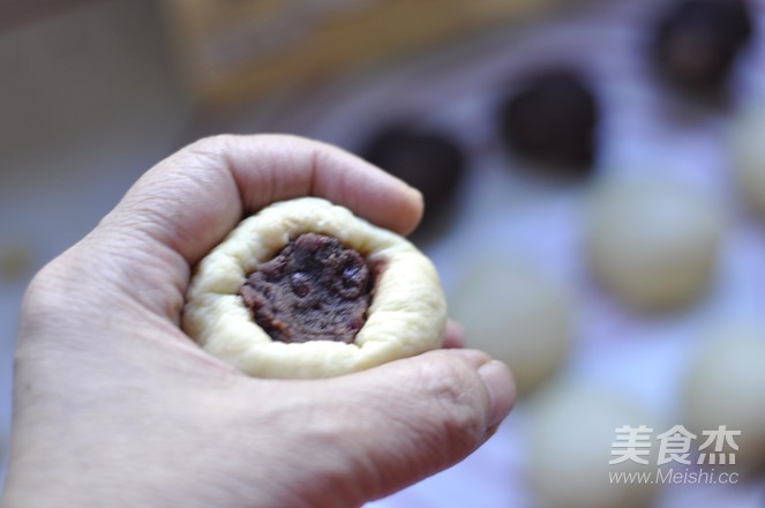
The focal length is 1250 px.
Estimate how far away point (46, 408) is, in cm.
23.6
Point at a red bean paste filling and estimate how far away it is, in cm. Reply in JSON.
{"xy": [310, 291], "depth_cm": 26.3}
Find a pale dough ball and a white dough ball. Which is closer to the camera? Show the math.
Pale dough ball: pixel (387, 311), depth ~ 26.4 cm
White dough ball: pixel (515, 318), depth ~ 44.9 cm
Compare the depths: 26.4 < 44.9
Closer: pale dough ball
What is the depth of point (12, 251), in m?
0.479
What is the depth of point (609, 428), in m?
0.417
